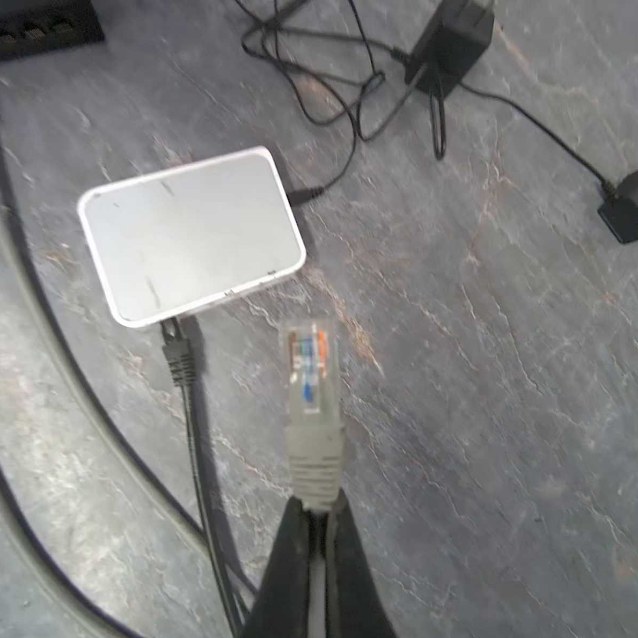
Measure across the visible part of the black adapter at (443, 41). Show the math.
Real span ≈ 3.8 cm
Opposite edges: (424, 31), (476, 61)
Span in the image = √((476 − 424)² + (61 − 31)²) = 60 px
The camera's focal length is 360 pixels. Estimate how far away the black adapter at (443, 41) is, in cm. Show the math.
Distance from the camera = focal length × real span ÷ span in the image = 360 × 3.8 ÷ 60 = 22.8 cm
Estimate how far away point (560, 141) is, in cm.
28.9
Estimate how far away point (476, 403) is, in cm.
24.1
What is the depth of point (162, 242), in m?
0.186
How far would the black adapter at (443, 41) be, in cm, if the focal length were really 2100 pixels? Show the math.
Distance from the camera = focal length × real span ÷ span in the image = 2100 × 3.8 ÷ 60 = 133.0 cm
